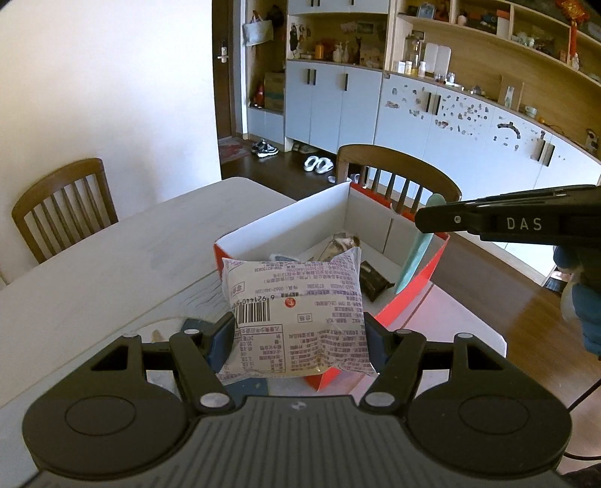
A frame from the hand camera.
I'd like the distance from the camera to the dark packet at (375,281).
41.8 cm
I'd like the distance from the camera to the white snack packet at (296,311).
12.0 cm
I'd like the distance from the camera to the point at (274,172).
247.6 cm
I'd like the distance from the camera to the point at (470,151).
150.1 cm
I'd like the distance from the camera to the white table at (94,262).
45.8 cm
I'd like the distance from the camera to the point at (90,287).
41.1 cm
